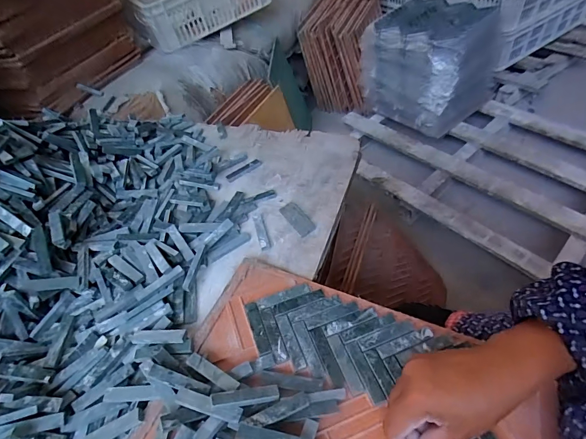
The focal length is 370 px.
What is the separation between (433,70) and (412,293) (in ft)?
2.180

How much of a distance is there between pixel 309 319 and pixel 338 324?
33mm

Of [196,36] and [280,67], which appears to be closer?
[196,36]

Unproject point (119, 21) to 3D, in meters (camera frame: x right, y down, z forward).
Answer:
(-0.456, -0.521, 0.977)

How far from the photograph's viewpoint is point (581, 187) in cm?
97.3

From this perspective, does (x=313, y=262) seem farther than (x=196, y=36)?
No

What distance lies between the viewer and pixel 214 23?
44.71 inches

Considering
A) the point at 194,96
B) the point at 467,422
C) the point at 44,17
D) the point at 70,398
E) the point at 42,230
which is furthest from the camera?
the point at 194,96

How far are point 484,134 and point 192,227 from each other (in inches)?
42.25

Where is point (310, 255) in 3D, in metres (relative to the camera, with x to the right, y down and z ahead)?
(0.023, 0.047, 0.475)

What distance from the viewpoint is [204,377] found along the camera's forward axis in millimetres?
369

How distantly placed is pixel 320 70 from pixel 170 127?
3.043 feet

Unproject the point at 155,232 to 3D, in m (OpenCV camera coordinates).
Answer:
(-0.192, 0.018, 0.519)

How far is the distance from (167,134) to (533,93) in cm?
137.8

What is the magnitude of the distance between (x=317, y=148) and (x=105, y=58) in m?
0.699

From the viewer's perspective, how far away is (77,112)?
91.2cm

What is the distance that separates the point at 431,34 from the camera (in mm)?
1080

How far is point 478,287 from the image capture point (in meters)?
0.956

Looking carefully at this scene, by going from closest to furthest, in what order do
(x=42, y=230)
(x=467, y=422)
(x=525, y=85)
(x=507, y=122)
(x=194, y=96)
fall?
(x=467, y=422) → (x=42, y=230) → (x=194, y=96) → (x=507, y=122) → (x=525, y=85)

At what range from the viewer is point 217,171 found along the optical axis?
0.601 m

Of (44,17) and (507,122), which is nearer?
(44,17)

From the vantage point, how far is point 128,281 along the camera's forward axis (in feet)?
1.495

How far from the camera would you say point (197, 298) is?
45.7cm
